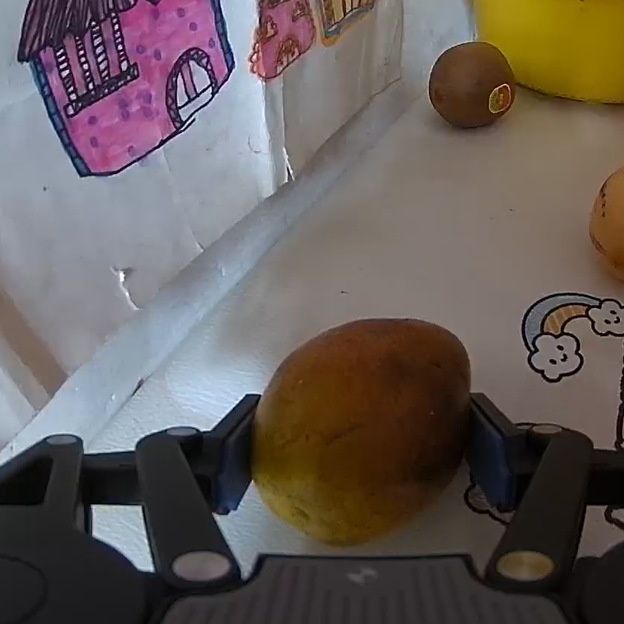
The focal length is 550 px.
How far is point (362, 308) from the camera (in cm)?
21.6
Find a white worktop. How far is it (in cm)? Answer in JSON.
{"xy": [410, 219], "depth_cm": 26.7}
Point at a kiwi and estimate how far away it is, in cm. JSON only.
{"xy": [471, 83], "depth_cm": 32.9}
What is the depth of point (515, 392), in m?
0.179
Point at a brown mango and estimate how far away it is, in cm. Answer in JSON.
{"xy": [361, 436], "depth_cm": 11.7}
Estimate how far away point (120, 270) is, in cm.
15.1
